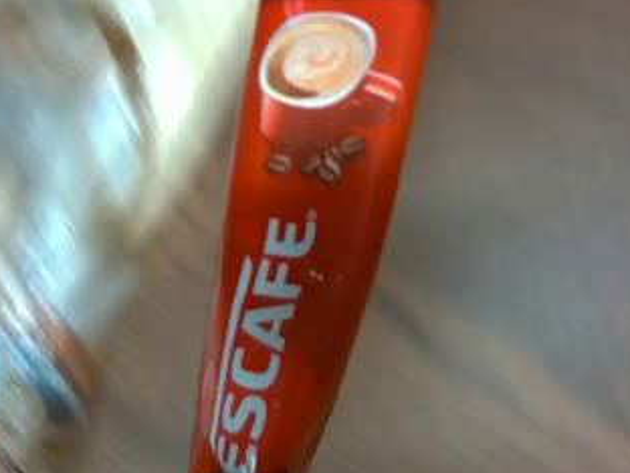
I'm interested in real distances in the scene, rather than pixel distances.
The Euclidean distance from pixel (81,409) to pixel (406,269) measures 4.0 inches.
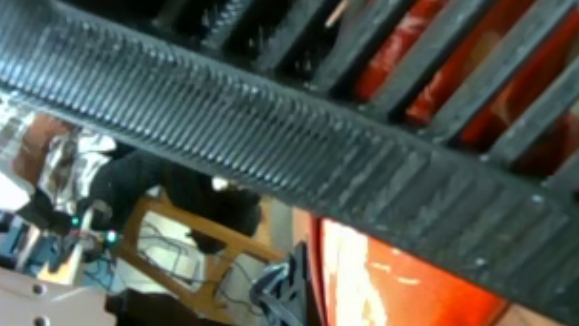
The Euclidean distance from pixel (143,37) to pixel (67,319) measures 12.0 inches.
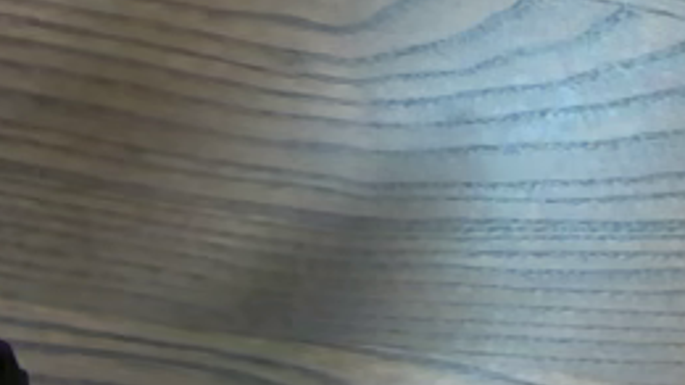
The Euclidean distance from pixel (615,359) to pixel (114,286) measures 6.2 inches.
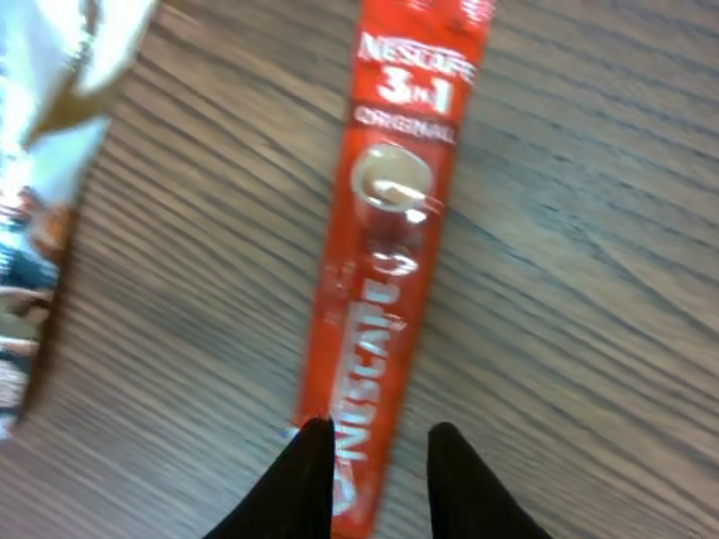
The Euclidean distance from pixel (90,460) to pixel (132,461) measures 0.5 inches.
